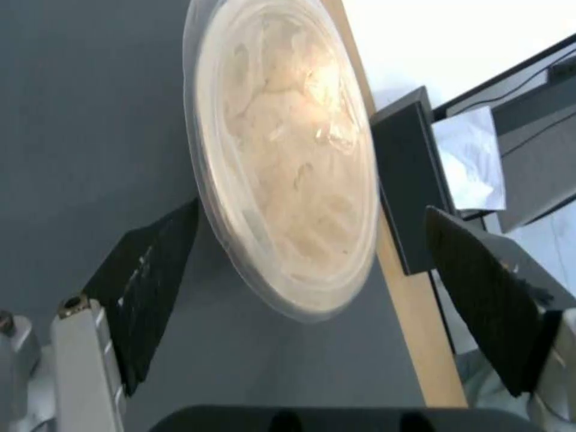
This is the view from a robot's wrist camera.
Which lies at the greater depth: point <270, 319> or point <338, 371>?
Point <338, 371>
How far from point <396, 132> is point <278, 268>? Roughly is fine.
About 35 cm
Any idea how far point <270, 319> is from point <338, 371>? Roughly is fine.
About 9 cm
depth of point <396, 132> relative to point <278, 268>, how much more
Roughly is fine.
About 29 cm
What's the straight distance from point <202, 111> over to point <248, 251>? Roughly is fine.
About 4 cm
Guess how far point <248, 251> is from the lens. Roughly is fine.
About 11 cm
